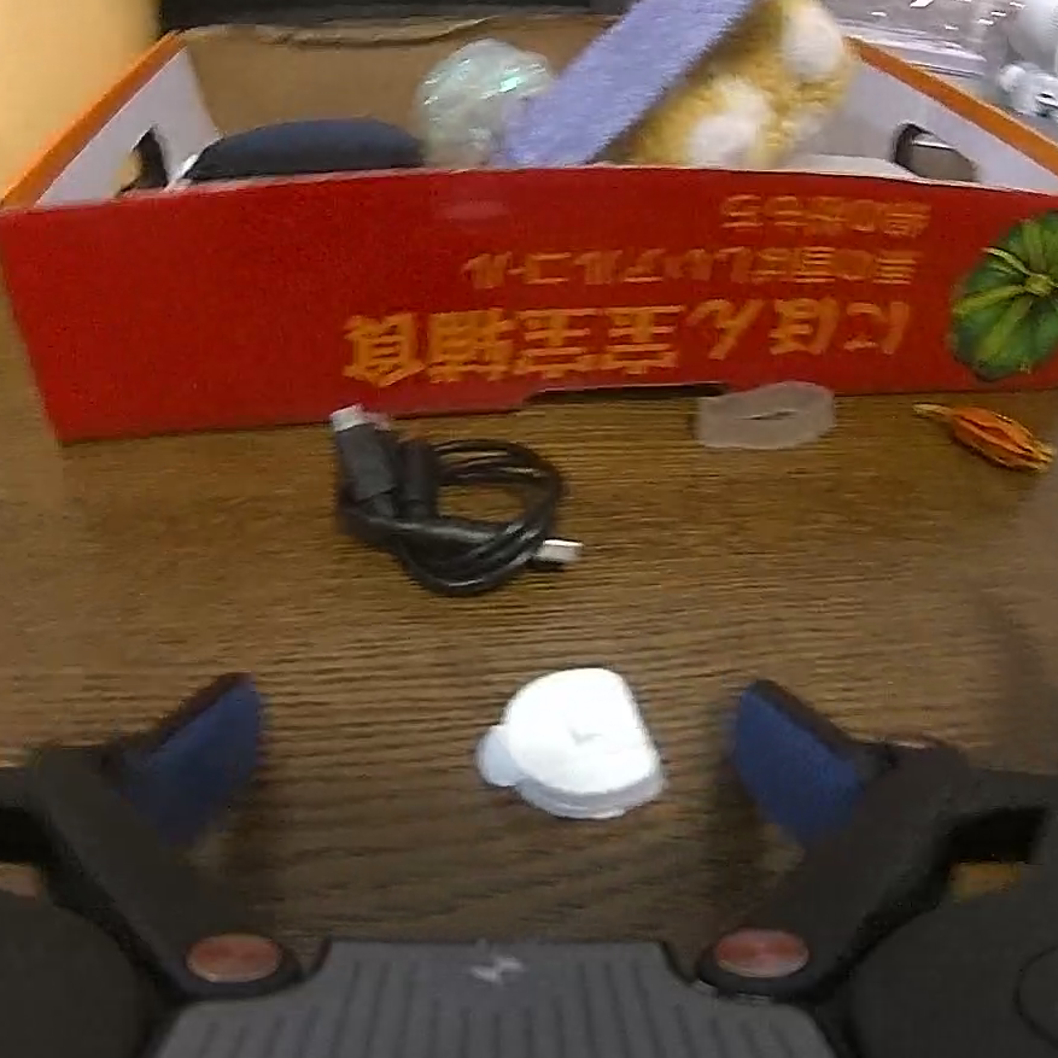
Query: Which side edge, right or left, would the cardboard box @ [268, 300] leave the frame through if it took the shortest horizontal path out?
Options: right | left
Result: left
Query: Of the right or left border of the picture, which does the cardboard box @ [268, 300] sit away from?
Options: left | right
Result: right
